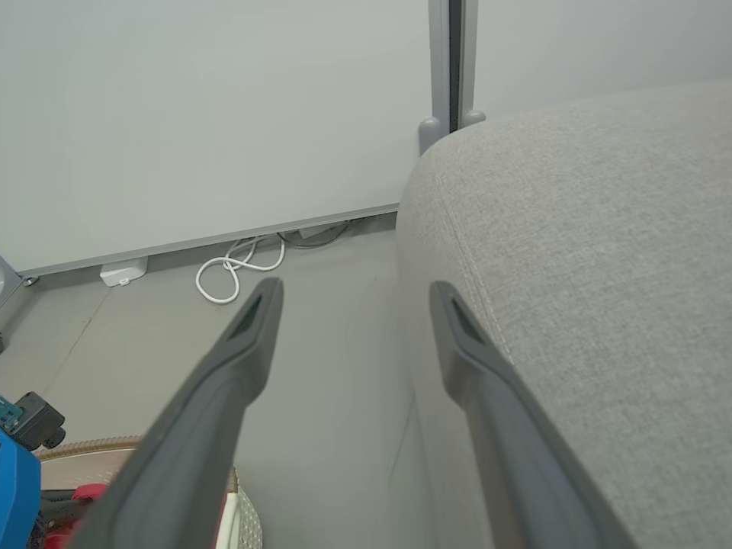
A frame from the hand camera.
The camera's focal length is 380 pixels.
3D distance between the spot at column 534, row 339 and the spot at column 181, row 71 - 63.4 cm
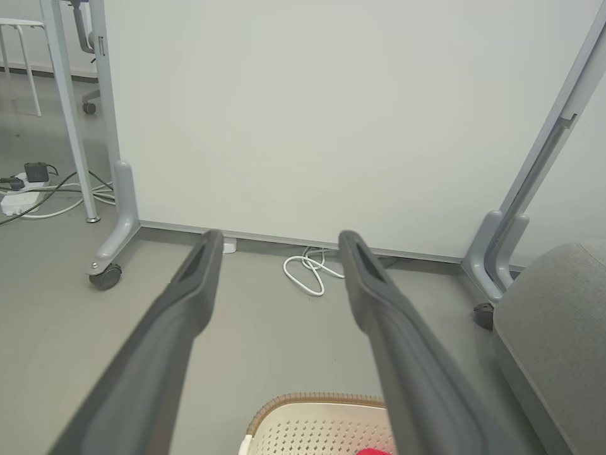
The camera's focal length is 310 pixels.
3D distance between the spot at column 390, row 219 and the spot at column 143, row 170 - 64.1 cm
